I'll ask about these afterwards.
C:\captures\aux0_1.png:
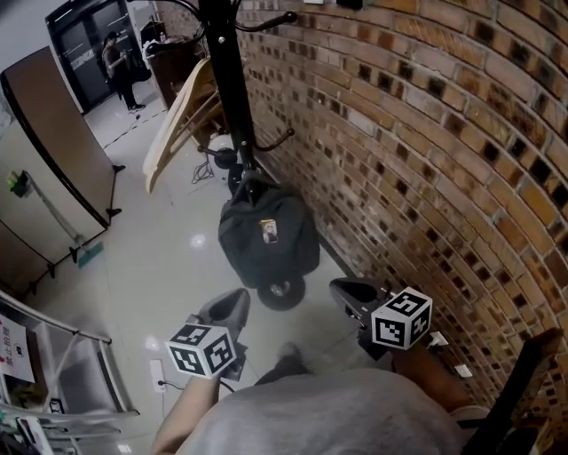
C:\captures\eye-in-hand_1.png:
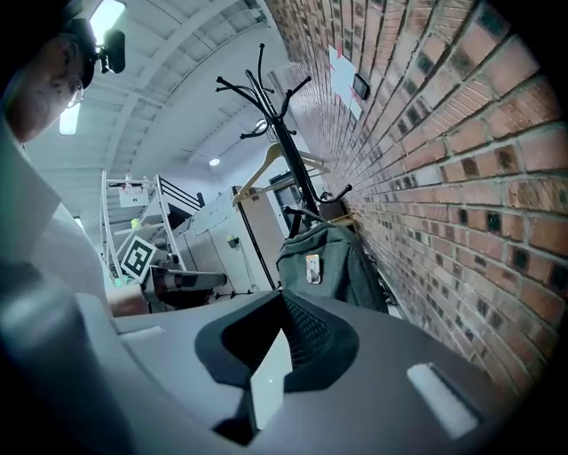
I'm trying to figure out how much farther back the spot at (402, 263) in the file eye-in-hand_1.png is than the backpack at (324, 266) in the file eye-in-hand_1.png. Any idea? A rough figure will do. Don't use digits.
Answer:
Thirty-seven centimetres.
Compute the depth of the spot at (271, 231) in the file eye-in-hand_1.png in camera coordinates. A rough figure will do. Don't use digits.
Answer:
Two hundred fifty-three centimetres.
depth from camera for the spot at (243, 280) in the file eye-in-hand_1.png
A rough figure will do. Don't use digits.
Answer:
Two hundred twenty-two centimetres.
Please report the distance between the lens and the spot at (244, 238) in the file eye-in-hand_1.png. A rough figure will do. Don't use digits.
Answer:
Two hundred six centimetres.
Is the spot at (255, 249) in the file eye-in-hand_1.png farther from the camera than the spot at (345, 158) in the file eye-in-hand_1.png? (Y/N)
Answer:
Y.
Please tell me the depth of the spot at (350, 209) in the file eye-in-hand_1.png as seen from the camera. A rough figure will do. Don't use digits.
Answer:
Two hundred two centimetres.
